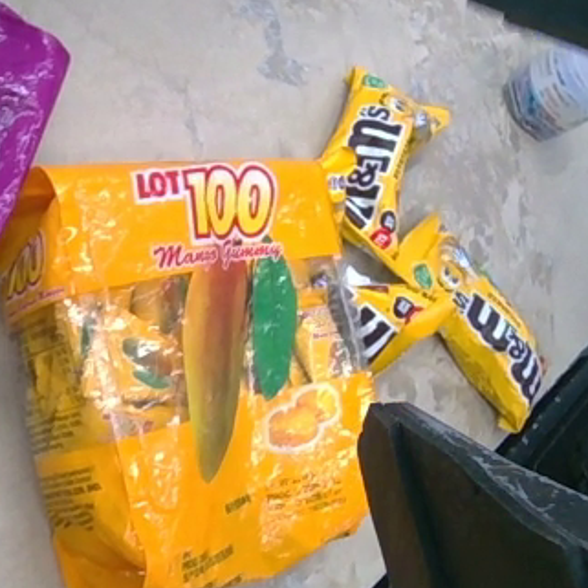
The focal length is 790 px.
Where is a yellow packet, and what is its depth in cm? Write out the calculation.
Pixel: (163, 259)
Edge pixels: (148, 167), (238, 583)
Size in the image = √((238 − 148)² + (583 − 167)²) = 426 px
True size ≈ 15.3 cm
Distance from the camera = focal length × true size / size in the image = 790 × 15.3 / 426 = 28.4 cm
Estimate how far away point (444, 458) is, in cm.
11.3
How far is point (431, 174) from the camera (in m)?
0.49
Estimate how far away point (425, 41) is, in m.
0.52
